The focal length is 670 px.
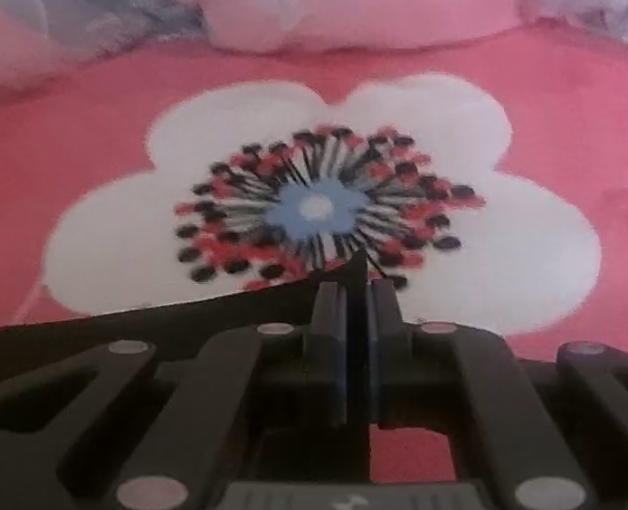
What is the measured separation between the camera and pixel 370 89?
384 mm

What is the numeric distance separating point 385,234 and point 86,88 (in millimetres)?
253

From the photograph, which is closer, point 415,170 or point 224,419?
point 224,419

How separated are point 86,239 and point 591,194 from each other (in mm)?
239

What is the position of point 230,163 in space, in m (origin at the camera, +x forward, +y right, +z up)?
(0.350, -0.044, 0.048)

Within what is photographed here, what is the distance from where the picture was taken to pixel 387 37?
1.285ft

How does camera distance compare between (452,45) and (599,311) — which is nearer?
(599,311)

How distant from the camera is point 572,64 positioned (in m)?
0.38

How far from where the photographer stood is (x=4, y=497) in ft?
0.19

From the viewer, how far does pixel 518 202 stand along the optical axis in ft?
0.97

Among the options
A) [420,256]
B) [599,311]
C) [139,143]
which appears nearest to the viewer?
[599,311]

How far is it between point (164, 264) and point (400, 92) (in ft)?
0.57

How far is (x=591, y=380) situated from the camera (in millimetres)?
82

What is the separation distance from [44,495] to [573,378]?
2.61 inches

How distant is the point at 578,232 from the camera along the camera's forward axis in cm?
27.4

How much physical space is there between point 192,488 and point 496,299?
20.5 cm

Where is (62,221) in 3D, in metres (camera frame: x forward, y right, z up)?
(0.331, -0.129, 0.014)

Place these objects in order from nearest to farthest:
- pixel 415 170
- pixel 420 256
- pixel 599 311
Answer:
1. pixel 599 311
2. pixel 420 256
3. pixel 415 170

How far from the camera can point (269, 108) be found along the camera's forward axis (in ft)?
1.26

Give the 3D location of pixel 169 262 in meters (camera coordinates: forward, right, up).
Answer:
(0.295, -0.064, -0.004)

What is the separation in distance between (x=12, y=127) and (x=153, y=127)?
106 mm

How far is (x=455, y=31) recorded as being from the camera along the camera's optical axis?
0.39 m
